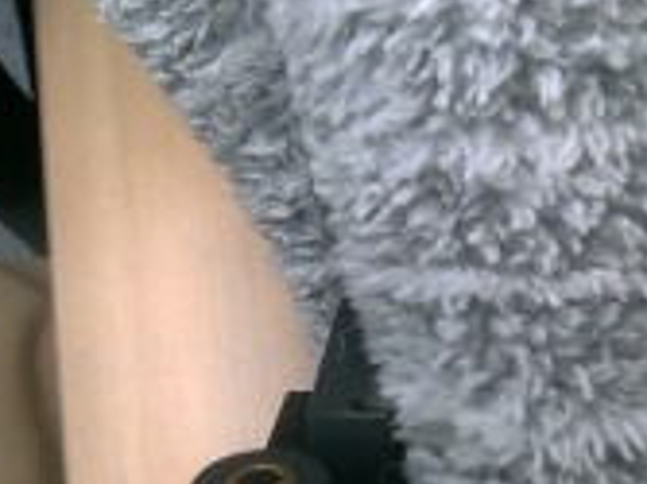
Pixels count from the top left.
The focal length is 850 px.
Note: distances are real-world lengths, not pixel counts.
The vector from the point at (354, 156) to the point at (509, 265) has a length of 0.6 in.
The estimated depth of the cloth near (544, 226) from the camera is 2.7 in.
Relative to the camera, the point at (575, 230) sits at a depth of 2.7 in.
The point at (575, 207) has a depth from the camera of 2.6 in.
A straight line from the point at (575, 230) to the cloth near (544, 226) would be 0.1 in long.
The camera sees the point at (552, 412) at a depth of 2.8 in.
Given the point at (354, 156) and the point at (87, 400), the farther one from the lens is the point at (87, 400).
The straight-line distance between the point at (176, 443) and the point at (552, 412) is 6.9 in.
